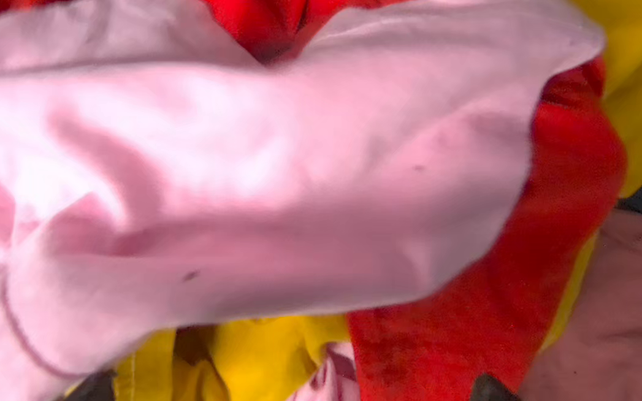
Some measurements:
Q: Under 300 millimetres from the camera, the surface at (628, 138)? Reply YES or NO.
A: YES
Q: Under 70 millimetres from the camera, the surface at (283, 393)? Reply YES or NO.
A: NO
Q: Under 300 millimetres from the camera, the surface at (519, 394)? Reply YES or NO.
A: YES
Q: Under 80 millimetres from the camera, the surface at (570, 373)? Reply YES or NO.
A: NO
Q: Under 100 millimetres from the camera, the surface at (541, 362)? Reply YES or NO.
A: NO
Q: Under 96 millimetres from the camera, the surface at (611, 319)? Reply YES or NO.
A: NO
